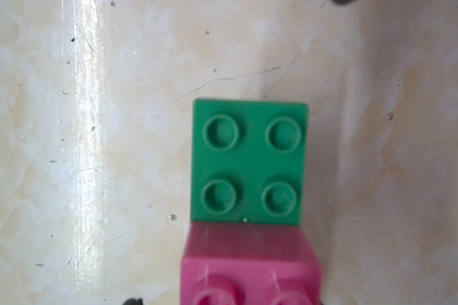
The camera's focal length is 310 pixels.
Operator: How far would I have to move to get from the pink square brick near (251, 267) to the green brick near (248, 137) in a straight line? Reply in plain English.
Robot: It's about 3.0 centimetres.
Operator: For my lab report, what is the width of the green brick near (248, 137)? Reply in plain English.
Robot: I'd put it at 3.0 centimetres.
